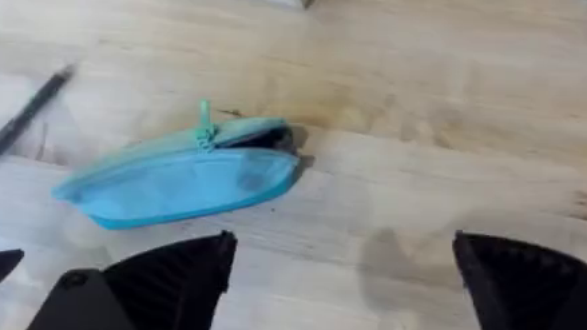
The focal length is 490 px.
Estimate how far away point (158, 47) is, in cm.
54.2
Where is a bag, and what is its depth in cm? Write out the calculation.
Position in the image: (181, 182)
Edge pixels: (53, 192), (288, 139)
Span in the image = sqrt((288 - 53)^2 + (192 - 139)^2) = 241 px
Physical span ≈ 22.2 cm
Depth = focal length * physical span / span in the image = 490 * 22.2 / 241 = 45.1 cm
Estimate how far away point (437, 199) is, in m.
0.48
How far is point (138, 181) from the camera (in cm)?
44.1
